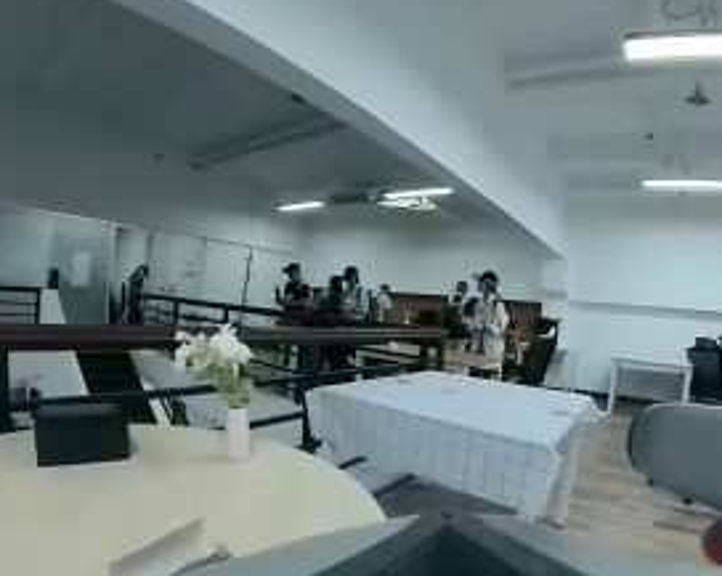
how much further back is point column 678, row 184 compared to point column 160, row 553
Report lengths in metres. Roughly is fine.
Close to 2.7 m.
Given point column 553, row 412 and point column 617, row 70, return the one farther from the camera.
Point column 617, row 70.
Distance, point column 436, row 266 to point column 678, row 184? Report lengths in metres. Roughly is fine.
Roughly 3.2 m.
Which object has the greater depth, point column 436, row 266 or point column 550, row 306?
Point column 436, row 266 is further away.
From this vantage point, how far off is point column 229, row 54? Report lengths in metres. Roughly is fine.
Roughly 1.4 m.
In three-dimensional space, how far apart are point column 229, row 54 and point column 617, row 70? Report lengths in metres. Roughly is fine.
Looks like 2.8 m.
